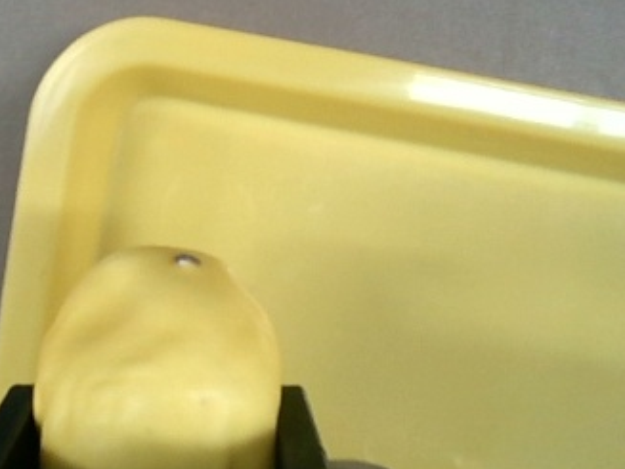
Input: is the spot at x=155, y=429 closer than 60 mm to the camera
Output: No
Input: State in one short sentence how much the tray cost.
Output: I can't tell what the tray cost from a photo.
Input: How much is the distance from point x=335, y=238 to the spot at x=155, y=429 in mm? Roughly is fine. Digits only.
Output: 139
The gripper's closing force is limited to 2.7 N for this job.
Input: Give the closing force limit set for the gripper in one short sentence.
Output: The closing force limit is 2.7 N.
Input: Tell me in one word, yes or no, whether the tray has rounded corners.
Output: Yes
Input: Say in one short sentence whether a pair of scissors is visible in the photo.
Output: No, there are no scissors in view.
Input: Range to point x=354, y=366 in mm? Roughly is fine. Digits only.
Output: 271
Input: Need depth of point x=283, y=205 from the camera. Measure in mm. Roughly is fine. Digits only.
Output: 259
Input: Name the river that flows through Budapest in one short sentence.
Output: The Danube flows through Budapest.
